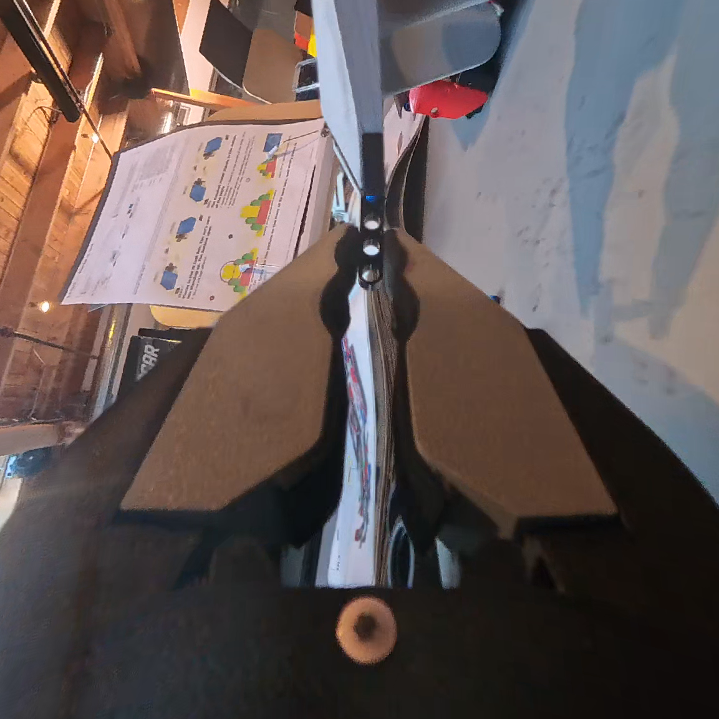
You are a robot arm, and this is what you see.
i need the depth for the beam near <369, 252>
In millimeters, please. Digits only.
129
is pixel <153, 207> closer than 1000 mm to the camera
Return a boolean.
True
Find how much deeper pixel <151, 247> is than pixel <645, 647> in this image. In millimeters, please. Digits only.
641
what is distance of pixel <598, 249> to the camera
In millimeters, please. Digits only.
164
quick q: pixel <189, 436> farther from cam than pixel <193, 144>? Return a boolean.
False
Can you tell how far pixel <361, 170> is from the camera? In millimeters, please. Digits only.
124
